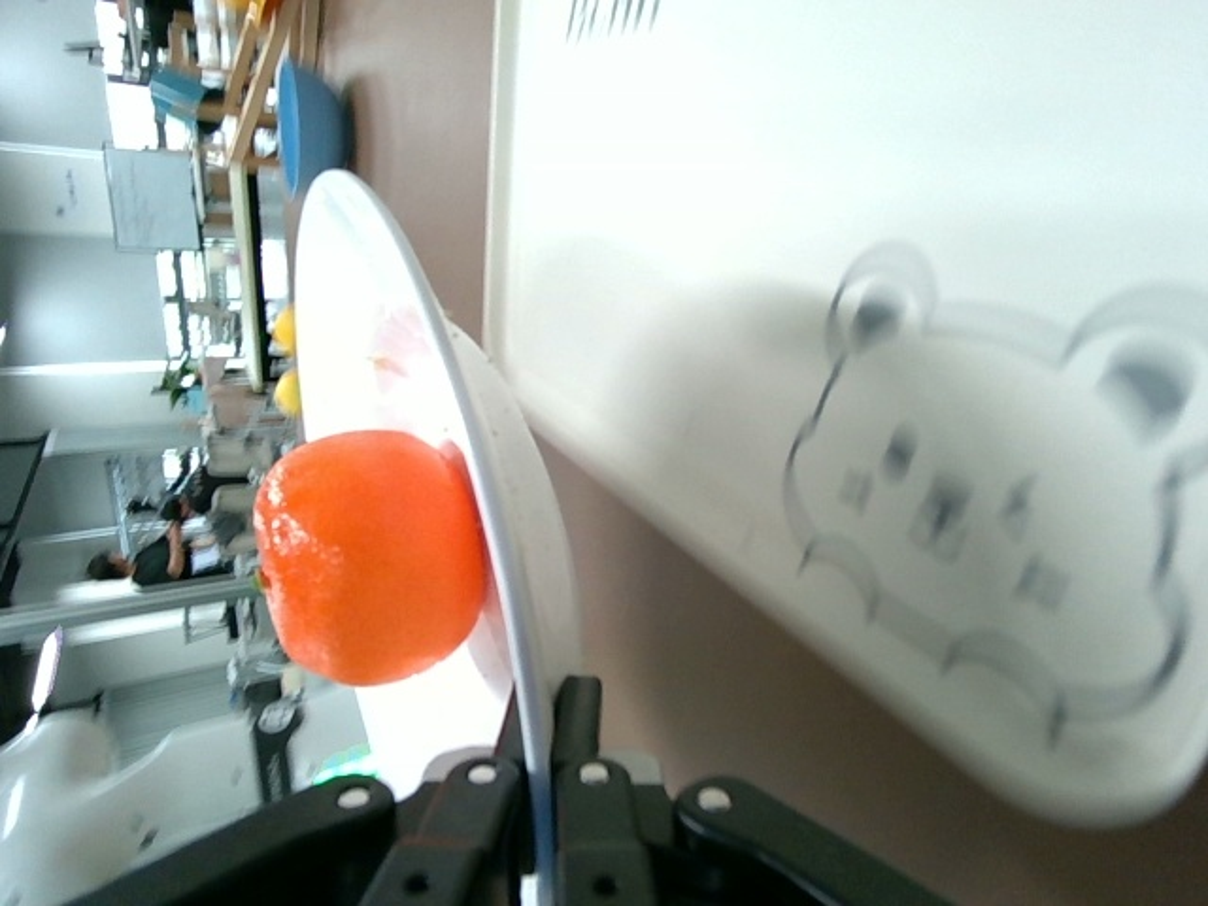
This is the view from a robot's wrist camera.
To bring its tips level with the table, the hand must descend 9.5 cm.
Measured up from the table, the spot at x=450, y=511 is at 10.4 cm.
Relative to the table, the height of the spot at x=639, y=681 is 0.0 cm.
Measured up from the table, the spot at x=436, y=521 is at 10.8 cm.
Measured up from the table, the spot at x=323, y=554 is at 13.6 cm.
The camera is 16.0 cm above the table.
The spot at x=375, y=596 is 12.5 cm above the table.
